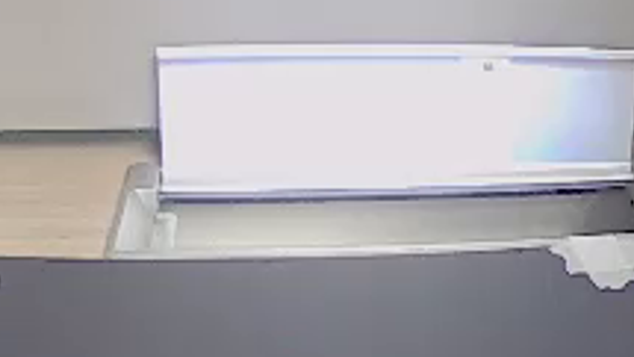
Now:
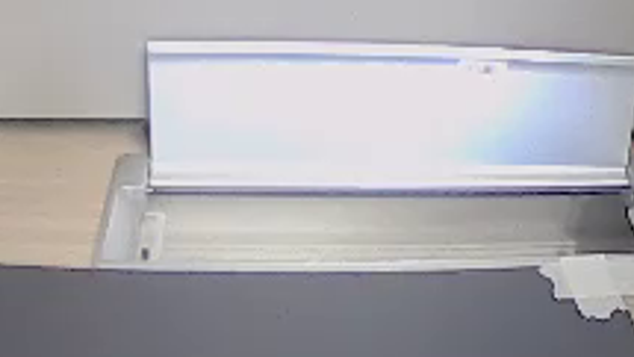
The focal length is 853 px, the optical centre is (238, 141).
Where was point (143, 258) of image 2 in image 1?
[155, 250]
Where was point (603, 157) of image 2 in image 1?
[606, 153]
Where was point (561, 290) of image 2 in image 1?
[574, 265]
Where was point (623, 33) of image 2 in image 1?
[620, 29]
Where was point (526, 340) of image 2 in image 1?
[543, 310]
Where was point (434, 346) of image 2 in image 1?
[451, 317]
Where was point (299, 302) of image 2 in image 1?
[313, 283]
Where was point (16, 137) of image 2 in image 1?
[27, 151]
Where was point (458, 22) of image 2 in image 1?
[459, 21]
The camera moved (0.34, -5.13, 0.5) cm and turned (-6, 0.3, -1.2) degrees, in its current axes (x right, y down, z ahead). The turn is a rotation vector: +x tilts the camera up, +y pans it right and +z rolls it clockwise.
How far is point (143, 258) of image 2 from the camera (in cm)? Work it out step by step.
In image 1: (155, 250)
Lens distortion: small
Without the rotation = (155, 250) rotated by (6, -0.3, 1.2) degrees = (150, 158)
Shift in y = 158 - 258 = -100 px
Pixels from centre = 158 - 141 = 17 px
Depth = (focal length * move down - pixels from centre * move ahead) / shift = (853 * (-5.13) - 17 * 0.5) / (-100) = (-4375.89 - 8.5) / (-100) = -4384.39 / (-100) = 43.8 cm
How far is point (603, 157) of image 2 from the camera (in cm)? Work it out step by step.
In image 1: (606, 153)
Lens distortion: too large to triangulate
Estimated depth ~ 50.0 cm
